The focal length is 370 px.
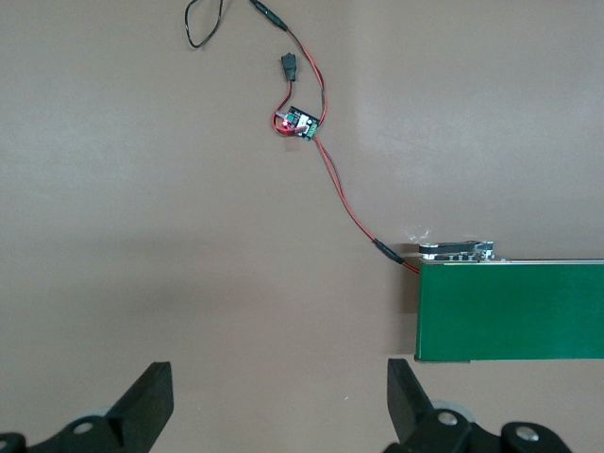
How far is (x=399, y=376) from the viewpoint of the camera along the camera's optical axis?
0.133 m

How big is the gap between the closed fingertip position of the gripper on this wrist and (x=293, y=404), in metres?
0.515

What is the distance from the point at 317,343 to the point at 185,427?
272 mm

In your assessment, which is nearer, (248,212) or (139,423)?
(139,423)

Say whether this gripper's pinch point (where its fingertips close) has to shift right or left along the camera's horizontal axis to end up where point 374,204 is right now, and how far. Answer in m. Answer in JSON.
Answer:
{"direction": "right", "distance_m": 0.120}

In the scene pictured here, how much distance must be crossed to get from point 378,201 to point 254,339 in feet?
0.996

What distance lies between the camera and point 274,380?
61.6 centimetres

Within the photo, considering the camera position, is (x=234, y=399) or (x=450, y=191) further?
(x=234, y=399)

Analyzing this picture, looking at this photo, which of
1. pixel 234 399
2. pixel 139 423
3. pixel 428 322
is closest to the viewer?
pixel 139 423

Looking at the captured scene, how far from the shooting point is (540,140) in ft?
1.880

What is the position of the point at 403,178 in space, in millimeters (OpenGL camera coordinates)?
(155, 82, -576)

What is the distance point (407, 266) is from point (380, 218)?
9.0 cm

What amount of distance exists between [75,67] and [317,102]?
14.40 inches

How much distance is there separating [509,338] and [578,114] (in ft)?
1.203

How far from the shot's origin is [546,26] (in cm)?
55.0

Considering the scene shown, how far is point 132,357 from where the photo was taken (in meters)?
0.604

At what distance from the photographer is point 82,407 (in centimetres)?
61.3

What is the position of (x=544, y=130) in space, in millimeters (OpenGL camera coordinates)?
(377, 158, -571)

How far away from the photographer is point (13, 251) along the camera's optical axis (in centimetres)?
57.5

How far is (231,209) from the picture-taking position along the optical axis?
1.890 ft

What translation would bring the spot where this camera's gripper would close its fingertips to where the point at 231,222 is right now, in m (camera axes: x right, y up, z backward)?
(-0.105, 0.075, -0.414)

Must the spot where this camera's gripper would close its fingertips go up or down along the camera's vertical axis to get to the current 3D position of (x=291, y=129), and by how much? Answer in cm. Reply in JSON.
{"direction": "up", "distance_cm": 21.5}

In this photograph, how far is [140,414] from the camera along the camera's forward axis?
12.1 cm

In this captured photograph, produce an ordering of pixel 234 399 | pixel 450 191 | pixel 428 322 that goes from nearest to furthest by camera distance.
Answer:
pixel 428 322 < pixel 450 191 < pixel 234 399

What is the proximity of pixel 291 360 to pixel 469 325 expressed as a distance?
11.31 inches

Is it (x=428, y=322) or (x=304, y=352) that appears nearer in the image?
(x=428, y=322)

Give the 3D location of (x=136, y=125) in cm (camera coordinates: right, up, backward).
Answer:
(-25.7, 16.0, -55.4)
